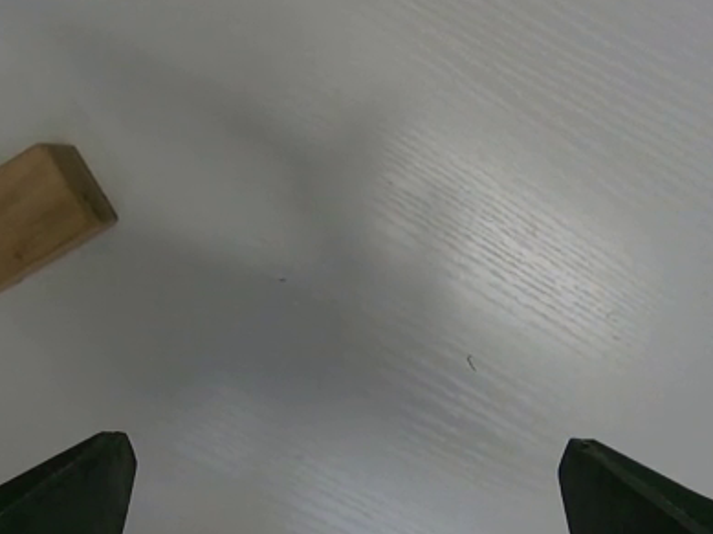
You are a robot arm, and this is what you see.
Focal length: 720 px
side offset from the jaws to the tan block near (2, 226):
10.5 cm left
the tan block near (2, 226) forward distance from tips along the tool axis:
9.4 cm
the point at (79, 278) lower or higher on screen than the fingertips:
higher
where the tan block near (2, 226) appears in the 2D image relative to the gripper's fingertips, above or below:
above
